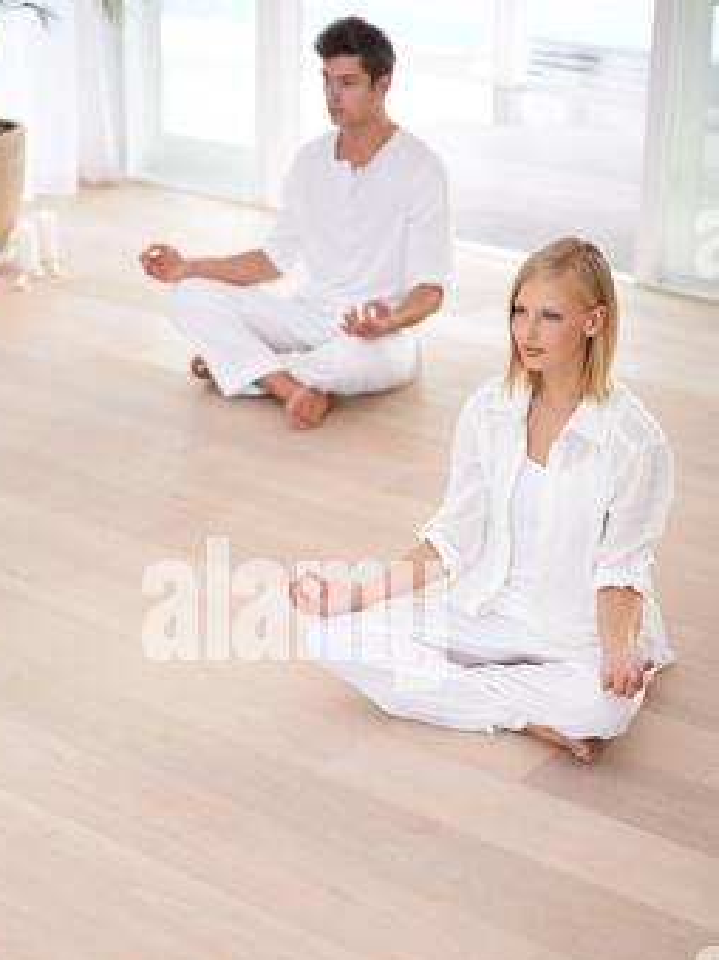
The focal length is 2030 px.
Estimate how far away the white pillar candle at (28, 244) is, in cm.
496.1
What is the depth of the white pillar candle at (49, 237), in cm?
497.7
